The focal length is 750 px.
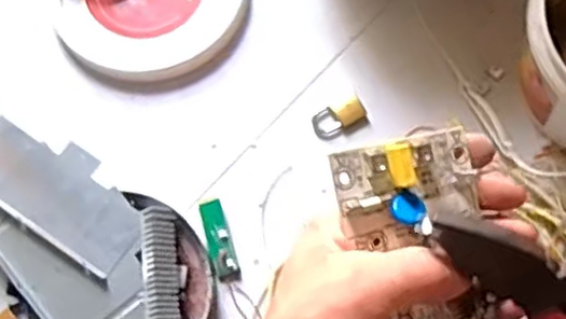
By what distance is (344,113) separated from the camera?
82.3cm

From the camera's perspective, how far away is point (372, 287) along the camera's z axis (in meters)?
0.297

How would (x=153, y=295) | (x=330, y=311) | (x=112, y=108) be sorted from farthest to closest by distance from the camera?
(x=112, y=108), (x=153, y=295), (x=330, y=311)

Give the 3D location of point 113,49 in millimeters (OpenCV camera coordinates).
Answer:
(-191, -125, 869)

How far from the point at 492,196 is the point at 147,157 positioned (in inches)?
20.78

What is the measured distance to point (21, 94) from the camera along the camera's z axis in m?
0.839

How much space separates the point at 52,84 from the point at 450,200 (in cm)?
60.5

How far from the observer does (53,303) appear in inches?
30.21

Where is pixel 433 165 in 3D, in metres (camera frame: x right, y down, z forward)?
(0.069, 0.003, 0.343)

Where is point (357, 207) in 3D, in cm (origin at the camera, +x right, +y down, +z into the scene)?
(3.2, 2.1, 32.6)

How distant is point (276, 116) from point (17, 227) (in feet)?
0.951

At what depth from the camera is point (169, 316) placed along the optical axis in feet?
2.469

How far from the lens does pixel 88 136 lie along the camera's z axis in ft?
2.667

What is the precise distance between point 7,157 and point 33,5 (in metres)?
0.190

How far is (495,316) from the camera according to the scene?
1.141ft

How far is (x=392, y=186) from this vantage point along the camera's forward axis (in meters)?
0.333

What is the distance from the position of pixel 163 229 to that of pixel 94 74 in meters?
0.206

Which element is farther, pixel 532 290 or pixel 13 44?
pixel 13 44

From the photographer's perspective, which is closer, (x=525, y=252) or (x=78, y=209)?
(x=525, y=252)

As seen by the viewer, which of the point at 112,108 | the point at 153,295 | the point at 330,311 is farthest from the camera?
the point at 112,108

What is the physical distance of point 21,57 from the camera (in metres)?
0.856

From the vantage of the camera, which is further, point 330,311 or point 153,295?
point 153,295
